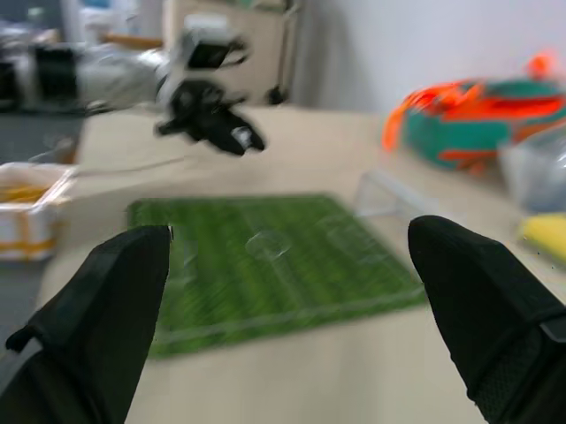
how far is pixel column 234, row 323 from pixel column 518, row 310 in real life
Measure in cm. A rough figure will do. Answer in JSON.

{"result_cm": 19}

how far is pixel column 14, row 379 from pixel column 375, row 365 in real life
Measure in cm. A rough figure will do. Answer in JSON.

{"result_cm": 20}

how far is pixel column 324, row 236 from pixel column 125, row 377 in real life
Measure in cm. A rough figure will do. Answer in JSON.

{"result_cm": 28}

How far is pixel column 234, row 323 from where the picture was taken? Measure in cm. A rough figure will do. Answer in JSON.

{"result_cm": 23}

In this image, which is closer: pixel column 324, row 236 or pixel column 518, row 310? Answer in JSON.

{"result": "pixel column 518, row 310"}

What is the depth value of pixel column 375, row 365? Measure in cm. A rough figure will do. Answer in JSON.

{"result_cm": 21}

